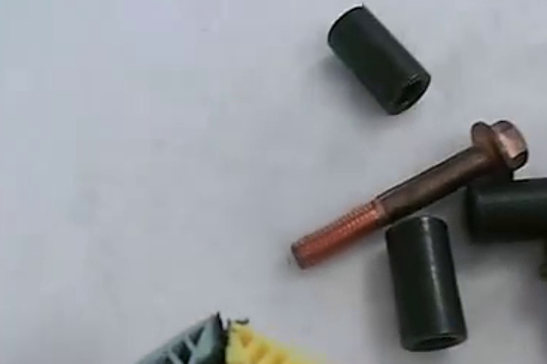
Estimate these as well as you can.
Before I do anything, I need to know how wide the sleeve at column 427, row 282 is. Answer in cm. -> approximately 1.7 centimeters
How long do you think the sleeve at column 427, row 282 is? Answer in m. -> approximately 0.038 meters
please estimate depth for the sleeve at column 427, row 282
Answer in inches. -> approximately 7.2 inches
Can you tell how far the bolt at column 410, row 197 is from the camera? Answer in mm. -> approximately 200 millimeters
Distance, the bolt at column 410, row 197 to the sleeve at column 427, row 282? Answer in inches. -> approximately 1.2 inches
